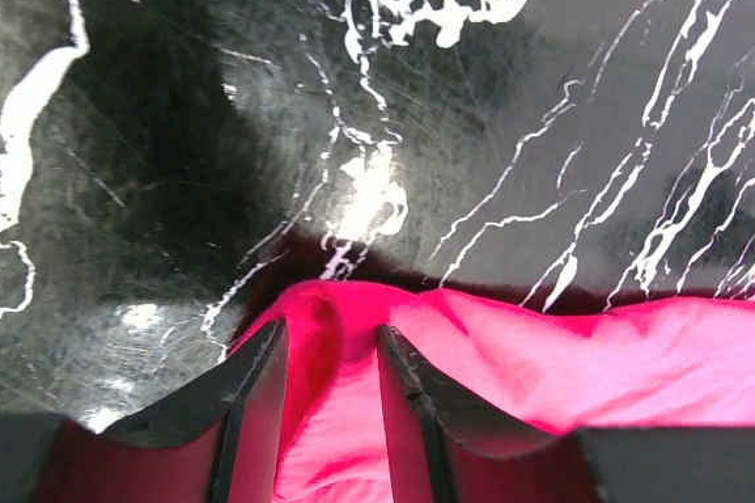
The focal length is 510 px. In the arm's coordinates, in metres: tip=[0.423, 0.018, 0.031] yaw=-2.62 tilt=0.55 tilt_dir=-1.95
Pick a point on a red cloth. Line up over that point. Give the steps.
Red cloth: at (666, 362)
Spot straight below the gripper: (325, 326)
Error right in the picture ≈ 0.198 m
Error up in the picture ≈ -0.085 m
Picture right, in the arm's axes = (cos(yaw), sin(yaw)) = (cos(-2.62), sin(-2.62)) = (-0.867, -0.498)
Picture up, in the arm's axes = (-sin(yaw), cos(yaw)) = (0.498, -0.867)
Move = error right × picture right + error up × picture up = 0.198 × (-0.867, -0.498) + (-0.085) × (0.498, -0.867) = (-0.214, -0.025) m
New position = tip + move = (0.423, 0.018) + (-0.214, -0.025) = (0.209, -0.007) m
Distance to move = √((-0.214)² + (-0.025)²) = 0.215 m
Lined up already (within 0.02 m)? 0.215 ≥ 0.02, so no
